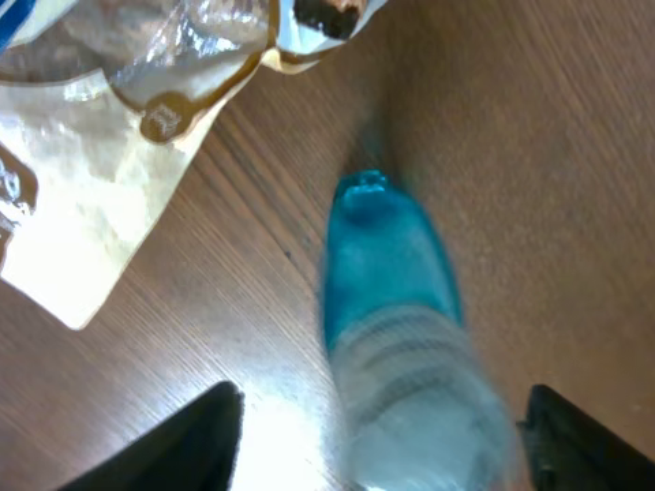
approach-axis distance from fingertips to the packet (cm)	12
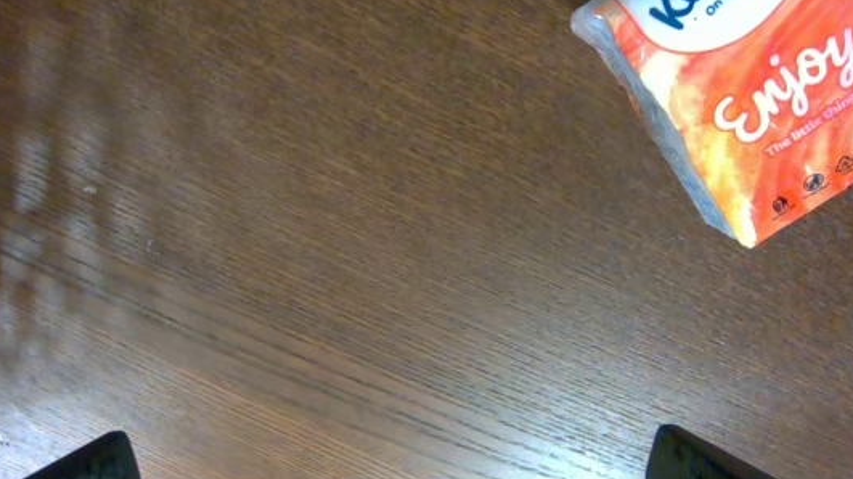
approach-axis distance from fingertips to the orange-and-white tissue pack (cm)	5
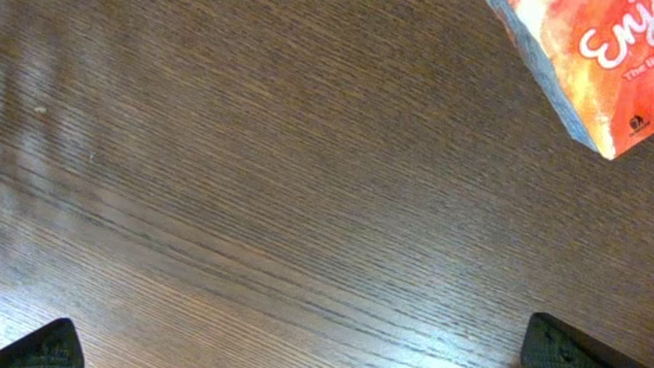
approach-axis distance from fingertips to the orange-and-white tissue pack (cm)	5
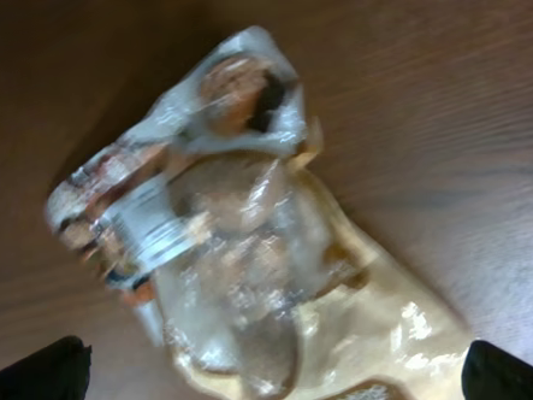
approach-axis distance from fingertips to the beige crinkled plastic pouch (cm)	8
